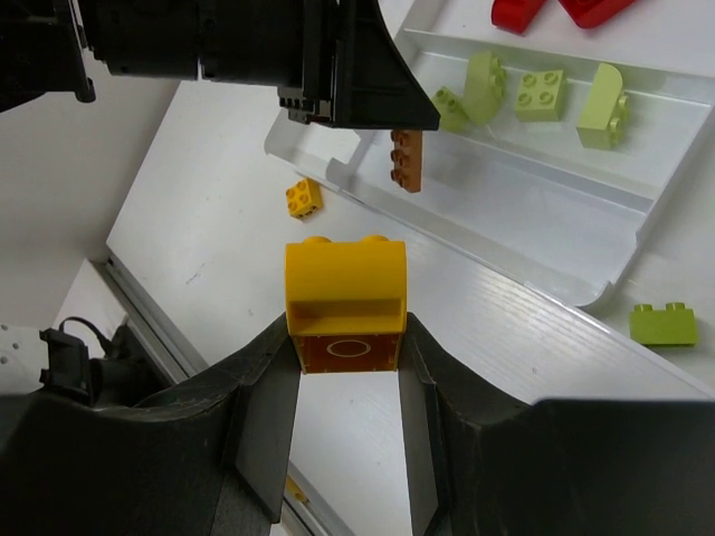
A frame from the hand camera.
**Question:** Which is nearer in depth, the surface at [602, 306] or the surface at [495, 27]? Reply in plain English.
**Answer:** The surface at [602, 306], by the look of it.

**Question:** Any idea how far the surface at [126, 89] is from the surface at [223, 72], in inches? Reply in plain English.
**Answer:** Close to 21.3 inches.

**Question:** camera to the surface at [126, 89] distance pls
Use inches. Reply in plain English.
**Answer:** Somewhere near 26.6 inches.

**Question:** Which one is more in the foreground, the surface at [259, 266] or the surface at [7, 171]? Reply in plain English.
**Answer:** It looks like the surface at [259, 266] is nearer.

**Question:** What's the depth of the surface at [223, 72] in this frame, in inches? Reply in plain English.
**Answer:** Approximately 9.8 inches.

